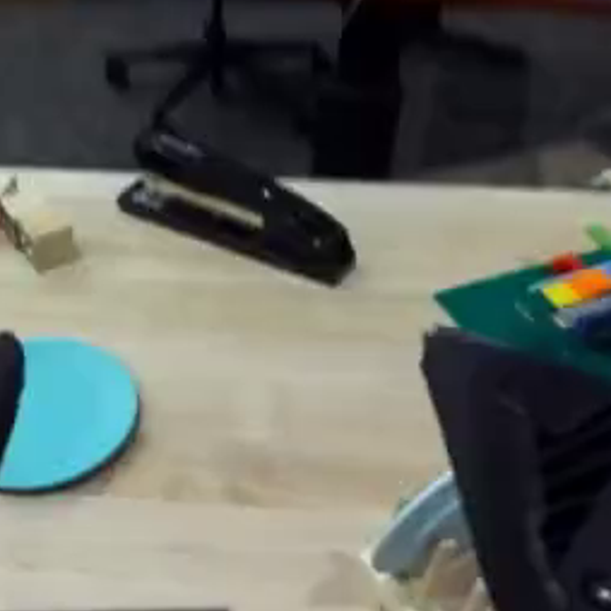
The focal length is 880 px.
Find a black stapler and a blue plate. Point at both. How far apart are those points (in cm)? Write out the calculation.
Black stapler: pixel (198, 191), depth ~ 62.7 cm
Blue plate: pixel (75, 419), depth ~ 50.1 cm
Gap across the image ~ 15.9 cm
Depth gap = 62.7 - 50.1 = 12.6 cm
Straight-line distance = sqrt(gap across the image**2 + depth gap**2) = sqrt(15.9**2 + 12.6**2) = 20.3 cm
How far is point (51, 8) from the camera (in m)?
3.15
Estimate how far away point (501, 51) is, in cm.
280.3
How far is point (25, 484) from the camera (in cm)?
46.4
